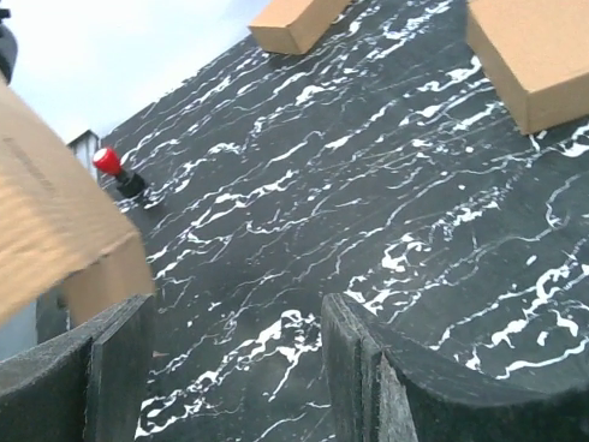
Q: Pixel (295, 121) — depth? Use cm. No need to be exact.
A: The camera is 65 centimetres from pixel (295, 121).
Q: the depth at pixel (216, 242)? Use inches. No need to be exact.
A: Its depth is about 23 inches.
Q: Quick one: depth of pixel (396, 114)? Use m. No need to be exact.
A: I'd say 0.57 metres.
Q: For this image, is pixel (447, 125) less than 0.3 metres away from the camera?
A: No.
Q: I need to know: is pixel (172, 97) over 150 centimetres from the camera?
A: No.
